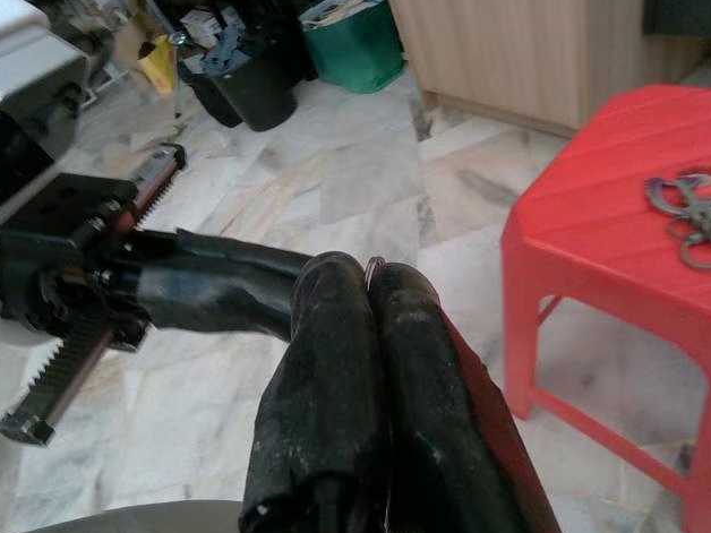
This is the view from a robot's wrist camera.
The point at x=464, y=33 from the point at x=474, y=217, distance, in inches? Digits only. 17.8
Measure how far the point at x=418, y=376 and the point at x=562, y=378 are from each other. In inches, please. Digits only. 34.1
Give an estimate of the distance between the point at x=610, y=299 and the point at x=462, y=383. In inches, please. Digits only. 16.4
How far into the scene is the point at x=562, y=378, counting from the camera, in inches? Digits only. 32.4
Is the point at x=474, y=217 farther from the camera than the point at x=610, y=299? Yes.
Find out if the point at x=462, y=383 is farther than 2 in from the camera Yes.
